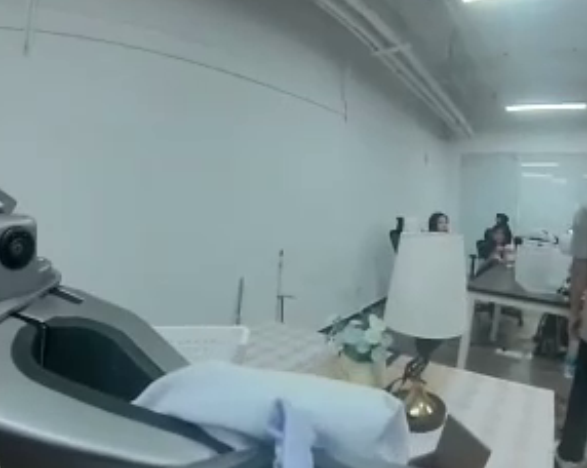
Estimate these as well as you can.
(1) Compare the point at (79, 179) with the point at (372, 274): which one is closer to the camera?
Solution: Pretty sure it's the point at (79, 179).
(2) The point at (483, 115) is how far from the camera?
Solution: About 5.29 m from the camera.
(3) Estimate the camera's range to the point at (146, 302).
Solution: Looks like 1.57 m.
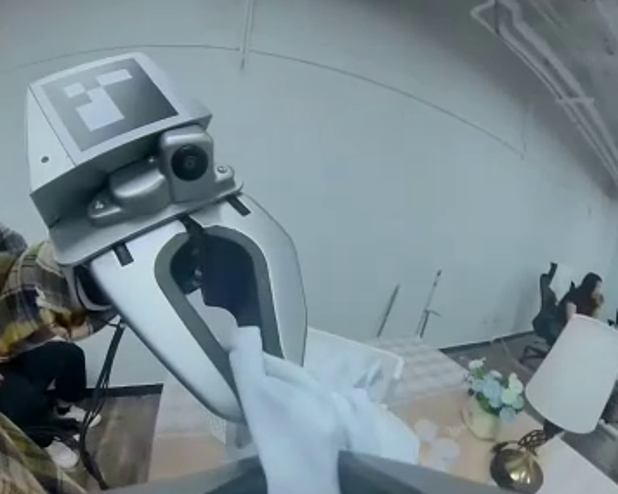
(4) Compare the point at (452, 422) with the point at (353, 215): which one is closer to the camera?
Solution: Pretty sure it's the point at (452, 422).
(5) The point at (247, 158) is how far from the camera?
Solution: About 1.49 m from the camera.
(6) Estimate the camera's range to the point at (386, 340).
Solution: Looks like 0.99 m.
